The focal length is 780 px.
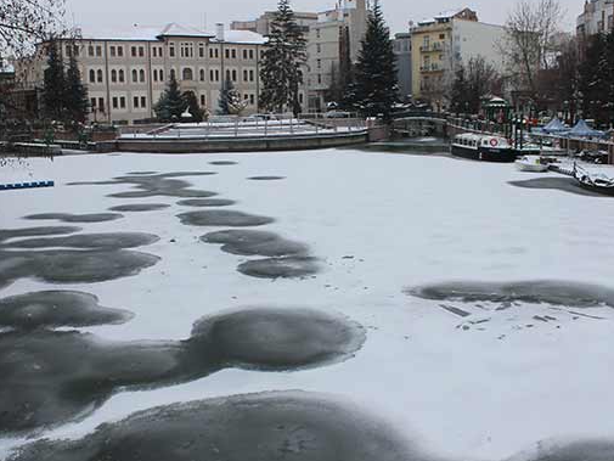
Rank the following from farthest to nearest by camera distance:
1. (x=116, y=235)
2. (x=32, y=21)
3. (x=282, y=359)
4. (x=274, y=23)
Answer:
(x=274, y=23) → (x=116, y=235) → (x=32, y=21) → (x=282, y=359)

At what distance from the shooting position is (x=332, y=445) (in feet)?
24.8

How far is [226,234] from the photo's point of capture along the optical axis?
19.3 m

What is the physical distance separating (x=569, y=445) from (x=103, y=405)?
490 centimetres

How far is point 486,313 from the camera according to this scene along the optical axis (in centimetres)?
1198

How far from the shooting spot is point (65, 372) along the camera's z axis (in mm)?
9690

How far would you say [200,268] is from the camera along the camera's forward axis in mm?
15429

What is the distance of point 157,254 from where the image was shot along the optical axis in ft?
55.4

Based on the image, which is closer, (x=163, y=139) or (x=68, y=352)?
(x=68, y=352)

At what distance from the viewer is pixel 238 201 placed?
25.7 metres

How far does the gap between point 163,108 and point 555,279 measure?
66.4 metres

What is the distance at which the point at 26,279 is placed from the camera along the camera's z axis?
1490cm

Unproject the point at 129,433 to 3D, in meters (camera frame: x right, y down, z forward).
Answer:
(-1.78, 2.04, 7.87)

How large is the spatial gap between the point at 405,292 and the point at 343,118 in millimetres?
54614

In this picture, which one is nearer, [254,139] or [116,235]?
[116,235]

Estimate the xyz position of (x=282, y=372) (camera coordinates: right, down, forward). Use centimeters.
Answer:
(-30, 175, 960)

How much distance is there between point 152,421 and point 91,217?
1550 centimetres

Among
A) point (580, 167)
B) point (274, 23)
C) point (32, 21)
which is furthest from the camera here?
point (274, 23)

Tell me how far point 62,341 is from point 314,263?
606 centimetres

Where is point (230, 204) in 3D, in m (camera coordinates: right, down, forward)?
(-2.42, -0.81, 24.74)

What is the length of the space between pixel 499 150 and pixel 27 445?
37.1 metres

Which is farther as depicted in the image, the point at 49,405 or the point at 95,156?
the point at 95,156

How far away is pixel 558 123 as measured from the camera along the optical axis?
153 feet
